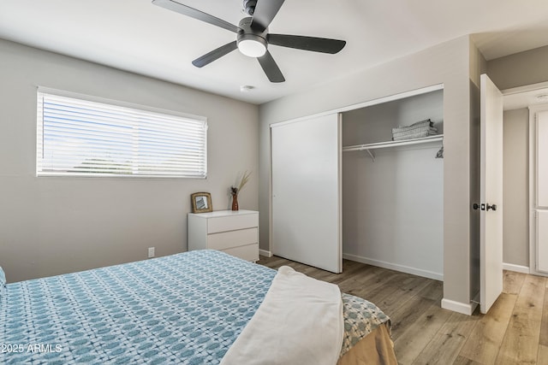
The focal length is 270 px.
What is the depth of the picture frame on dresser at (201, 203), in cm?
379.9
